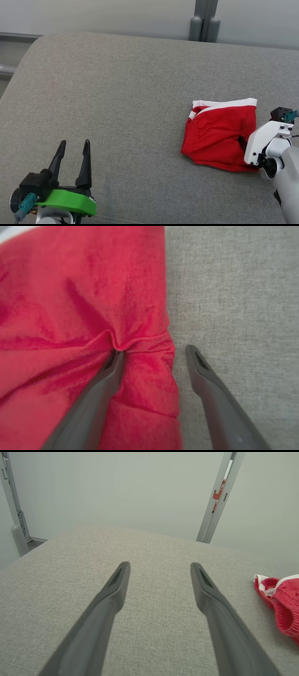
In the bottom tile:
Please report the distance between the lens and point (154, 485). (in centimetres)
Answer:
68.0 cm.
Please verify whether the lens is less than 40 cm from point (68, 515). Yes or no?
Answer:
No.
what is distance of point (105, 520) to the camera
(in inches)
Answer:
31.5 in.
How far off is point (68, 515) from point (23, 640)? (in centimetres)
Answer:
77.6 cm.
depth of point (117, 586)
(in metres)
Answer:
0.082 m.
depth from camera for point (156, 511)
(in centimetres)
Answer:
74.2 cm.
